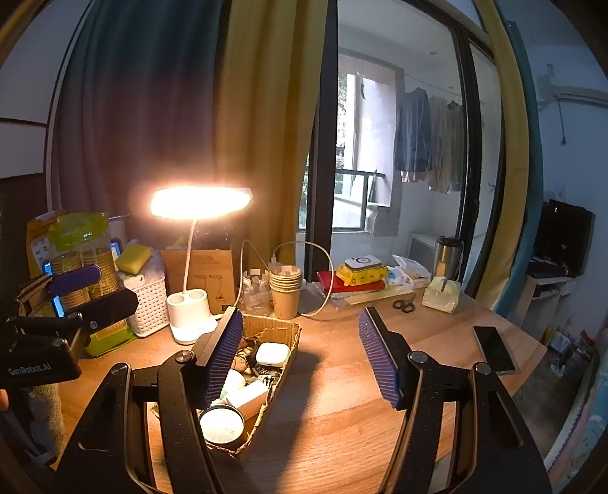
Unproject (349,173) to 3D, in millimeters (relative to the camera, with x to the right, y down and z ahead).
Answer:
(536, -811, 2416)

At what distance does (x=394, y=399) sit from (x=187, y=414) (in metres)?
0.068

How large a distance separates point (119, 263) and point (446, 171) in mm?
1810

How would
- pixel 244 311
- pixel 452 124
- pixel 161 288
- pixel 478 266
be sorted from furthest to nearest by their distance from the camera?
pixel 452 124 > pixel 478 266 > pixel 244 311 > pixel 161 288

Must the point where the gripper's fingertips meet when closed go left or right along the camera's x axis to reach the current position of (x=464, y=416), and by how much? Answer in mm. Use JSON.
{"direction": "right", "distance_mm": 58}

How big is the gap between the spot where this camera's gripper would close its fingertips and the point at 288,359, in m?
0.238

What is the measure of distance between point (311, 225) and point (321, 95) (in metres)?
0.438

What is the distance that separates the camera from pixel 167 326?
452mm

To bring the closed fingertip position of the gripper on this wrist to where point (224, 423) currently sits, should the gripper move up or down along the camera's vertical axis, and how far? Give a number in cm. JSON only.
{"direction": "down", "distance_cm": 16.0}

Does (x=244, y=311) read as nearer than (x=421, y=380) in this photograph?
No

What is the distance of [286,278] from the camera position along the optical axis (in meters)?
0.489

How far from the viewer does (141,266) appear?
381mm

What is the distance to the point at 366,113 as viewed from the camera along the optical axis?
7.102 feet

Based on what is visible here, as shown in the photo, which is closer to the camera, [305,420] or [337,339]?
[305,420]

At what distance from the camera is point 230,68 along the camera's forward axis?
0.401 m

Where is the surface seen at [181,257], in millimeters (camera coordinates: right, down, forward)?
(-253, 19, 454)

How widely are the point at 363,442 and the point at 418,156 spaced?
66.44 inches

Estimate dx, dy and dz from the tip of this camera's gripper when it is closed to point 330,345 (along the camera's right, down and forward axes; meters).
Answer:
(0.060, 0.158, 0.315)

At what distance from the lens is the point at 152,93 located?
1.335 feet

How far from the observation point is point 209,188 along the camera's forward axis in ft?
0.999

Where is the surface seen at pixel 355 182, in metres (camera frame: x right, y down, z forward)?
(0.628, -0.748, 2.552)

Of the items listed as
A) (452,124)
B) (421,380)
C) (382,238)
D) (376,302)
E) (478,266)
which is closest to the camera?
(421,380)

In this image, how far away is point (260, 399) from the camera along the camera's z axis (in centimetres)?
26.8

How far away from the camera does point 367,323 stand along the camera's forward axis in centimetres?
11.0

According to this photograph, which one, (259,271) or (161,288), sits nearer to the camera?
(161,288)

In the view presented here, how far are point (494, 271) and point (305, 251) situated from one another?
0.975 meters

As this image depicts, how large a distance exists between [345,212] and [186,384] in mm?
2781
